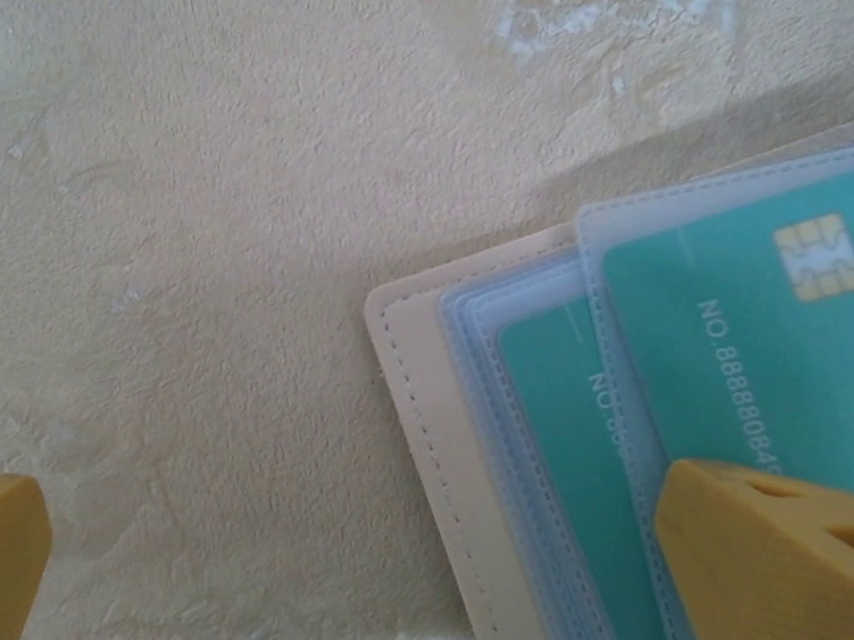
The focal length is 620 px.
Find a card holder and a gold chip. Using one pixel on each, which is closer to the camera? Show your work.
Card holder: pixel (415, 432), depth ≈ 10.8 cm
Gold chip: pixel (811, 261), depth ≈ 8.5 cm
Comparison: 8.5 < 10.8
Closer to the camera: gold chip
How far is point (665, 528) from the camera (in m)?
0.092
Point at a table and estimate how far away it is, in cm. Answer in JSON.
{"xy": [159, 177], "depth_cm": 11.5}
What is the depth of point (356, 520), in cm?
10.8
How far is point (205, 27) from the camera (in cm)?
11.5
